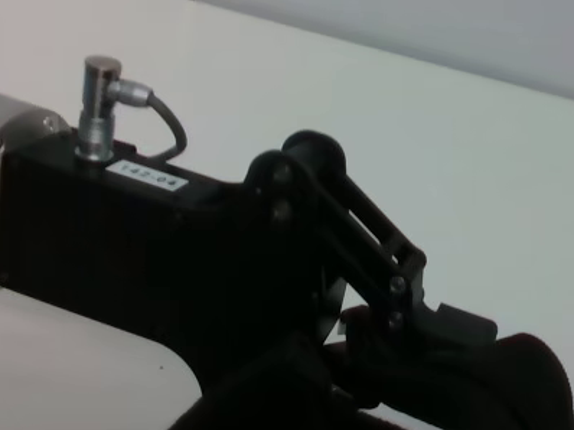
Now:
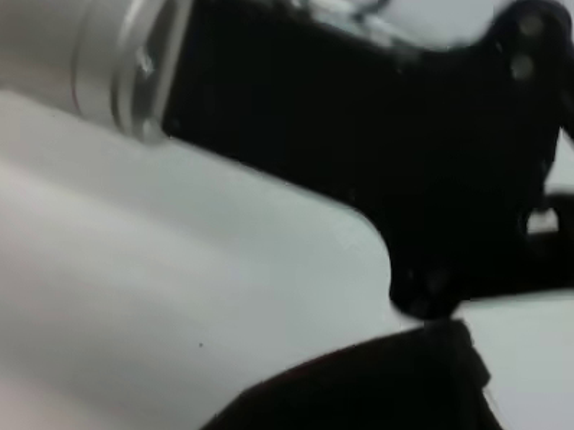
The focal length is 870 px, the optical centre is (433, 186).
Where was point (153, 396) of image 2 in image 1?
[117, 423]
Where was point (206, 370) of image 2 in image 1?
[167, 391]
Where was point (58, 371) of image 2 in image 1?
[23, 417]
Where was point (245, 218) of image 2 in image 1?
hidden
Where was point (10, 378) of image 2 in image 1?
out of view
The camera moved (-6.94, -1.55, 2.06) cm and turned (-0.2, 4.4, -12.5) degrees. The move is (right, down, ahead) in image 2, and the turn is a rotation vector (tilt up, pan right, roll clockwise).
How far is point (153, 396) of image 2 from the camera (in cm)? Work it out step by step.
Same point in image 1: (117, 423)
Lens distortion: small
Corrected for the turn = (117, 423) rotated by (0.2, -4.4, 12.5) degrees = (-6, 344)
Disparity in x = -6 - 153 = -159 px
Pixels from centre = -6 - 433 = -439 px
Depth = (focal length × move right - pixels from centre × move ahead) / disparity = (870 × (-6.94) - (-439) × 2.06) / (-159) = (-6037.8 - (-904.34)) / (-159) = -5133.46 / (-159) = 32.3 cm
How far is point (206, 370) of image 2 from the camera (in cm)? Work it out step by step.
Same point in image 1: (167, 391)
Lens distortion: small
Corrected for the turn = (167, 391) rotated by (0.2, -4.4, 12.5) degrees = (53, 322)
Disparity in x = 53 - 206 = -153 px
Pixels from centre = 53 - 433 = -380 px
Depth = (focal length × move right - pixels from centre × move ahead) / disparity = (870 × (-6.94) - (-380) × 2.06) / (-153) = (-6037.8 - (-782.8)) / (-153) = -5255 / (-153) = 34.3 cm
